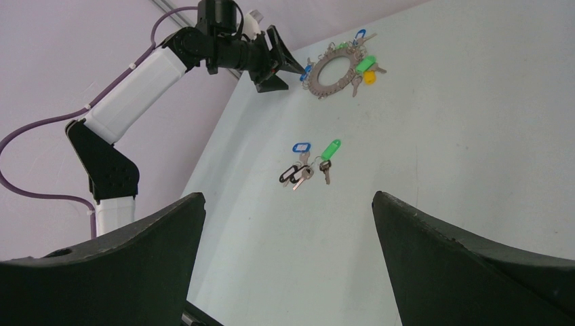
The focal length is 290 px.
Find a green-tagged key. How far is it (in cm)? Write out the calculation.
Pixel: (330, 151)
Edge pixels: (323, 160), (339, 140)
Apparent span = sqrt((339 - 323)^2 + (160 - 140)^2) = 26 px
Physical span: about 4.9 cm
Distance = focal length * physical span / apparent span = 290 * 4.9 / 26 = 54.7 cm
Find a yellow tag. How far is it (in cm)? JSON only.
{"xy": [370, 74], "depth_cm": 59.0}
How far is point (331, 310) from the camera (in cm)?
40.4
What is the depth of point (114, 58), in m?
0.790
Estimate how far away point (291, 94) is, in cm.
74.4
